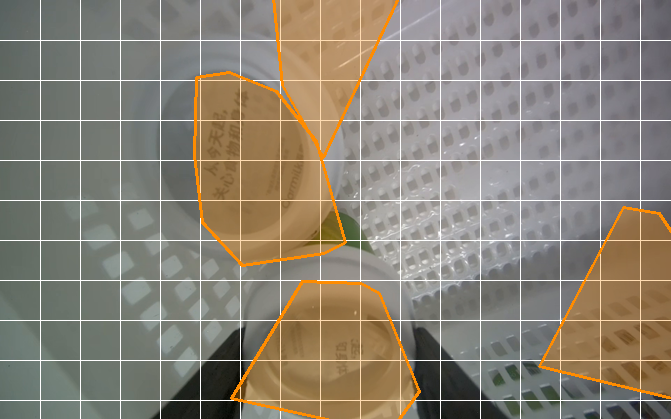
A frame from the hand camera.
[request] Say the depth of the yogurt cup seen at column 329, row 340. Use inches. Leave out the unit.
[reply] 3.3
